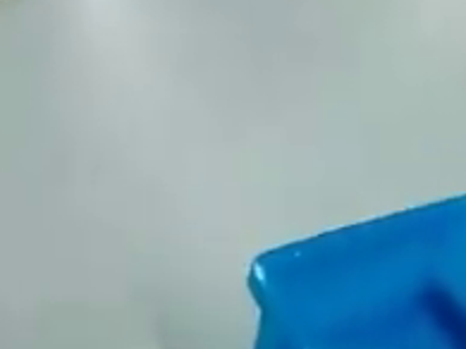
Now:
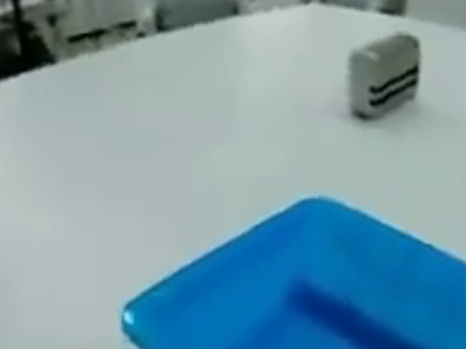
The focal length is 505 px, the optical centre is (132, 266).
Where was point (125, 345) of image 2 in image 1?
[243, 296]
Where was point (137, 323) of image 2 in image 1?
[265, 280]
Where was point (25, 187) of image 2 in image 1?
[163, 80]
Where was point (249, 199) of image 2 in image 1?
[398, 165]
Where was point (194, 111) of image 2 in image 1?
[356, 48]
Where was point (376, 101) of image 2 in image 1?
out of view
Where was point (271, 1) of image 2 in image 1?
out of view
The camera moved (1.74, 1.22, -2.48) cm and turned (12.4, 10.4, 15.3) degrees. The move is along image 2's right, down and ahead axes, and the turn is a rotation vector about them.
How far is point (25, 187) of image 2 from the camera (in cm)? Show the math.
Same point in image 1: (163, 80)
Lens distortion: too large to triangulate
Depth ≈ 40.5 cm
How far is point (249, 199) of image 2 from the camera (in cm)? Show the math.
Same point in image 1: (398, 165)
Lens distortion: too large to triangulate
Depth ≈ 33.9 cm
